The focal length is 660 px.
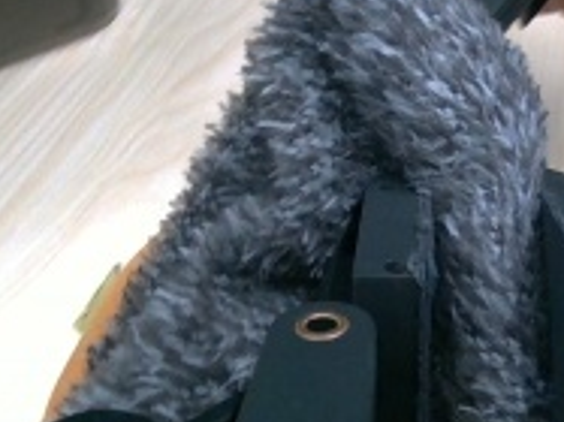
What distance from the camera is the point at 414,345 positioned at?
0.073 meters

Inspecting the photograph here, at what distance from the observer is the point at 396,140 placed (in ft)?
0.287

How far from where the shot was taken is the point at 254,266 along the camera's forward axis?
10.1 centimetres

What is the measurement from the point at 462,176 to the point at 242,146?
0.033m

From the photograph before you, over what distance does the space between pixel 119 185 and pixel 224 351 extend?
0.206 metres

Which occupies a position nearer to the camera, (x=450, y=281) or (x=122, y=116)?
(x=450, y=281)

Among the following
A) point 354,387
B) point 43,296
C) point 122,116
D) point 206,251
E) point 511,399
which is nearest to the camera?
point 354,387

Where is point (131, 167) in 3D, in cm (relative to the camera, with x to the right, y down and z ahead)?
(-6.3, -1.9, 30.1)

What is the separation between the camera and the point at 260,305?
0.101m

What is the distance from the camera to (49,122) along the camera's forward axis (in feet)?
1.047

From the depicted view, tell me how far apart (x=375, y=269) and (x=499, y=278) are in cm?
2.0

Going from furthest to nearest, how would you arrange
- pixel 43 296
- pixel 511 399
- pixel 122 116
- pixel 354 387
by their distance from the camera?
1. pixel 122 116
2. pixel 43 296
3. pixel 511 399
4. pixel 354 387

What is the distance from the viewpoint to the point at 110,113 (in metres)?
0.321

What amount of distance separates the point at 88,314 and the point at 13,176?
0.079 m

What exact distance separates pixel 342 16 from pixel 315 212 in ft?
0.091

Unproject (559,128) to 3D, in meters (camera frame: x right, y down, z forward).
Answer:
(0.136, -0.041, 0.304)

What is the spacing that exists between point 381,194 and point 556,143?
24.2 centimetres

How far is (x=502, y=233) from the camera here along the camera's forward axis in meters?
0.082

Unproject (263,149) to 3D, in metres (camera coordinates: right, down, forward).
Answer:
(-0.002, -0.009, 0.097)

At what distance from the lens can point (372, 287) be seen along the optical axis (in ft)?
0.237

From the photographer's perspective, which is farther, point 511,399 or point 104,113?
point 104,113

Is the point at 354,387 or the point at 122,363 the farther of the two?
the point at 122,363

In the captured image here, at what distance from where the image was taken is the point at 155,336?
0.334ft
